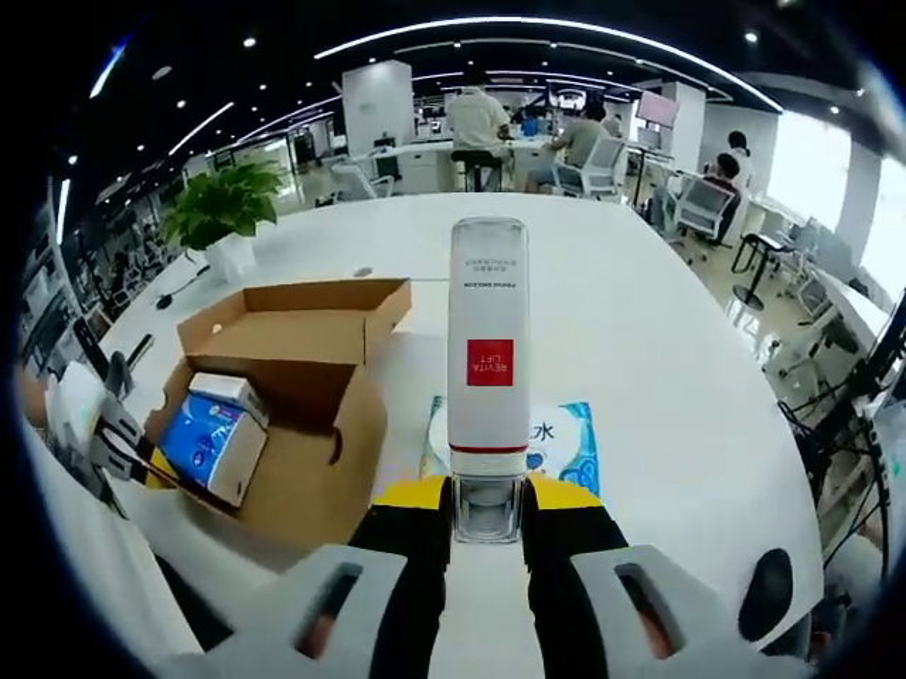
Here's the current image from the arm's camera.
gripper opening for the white bottle: 0.026 metres
distance the box at x=303, y=340 to the white bottle at x=489, y=402: 0.272 metres
the box at x=303, y=340 camera depth: 0.286 metres
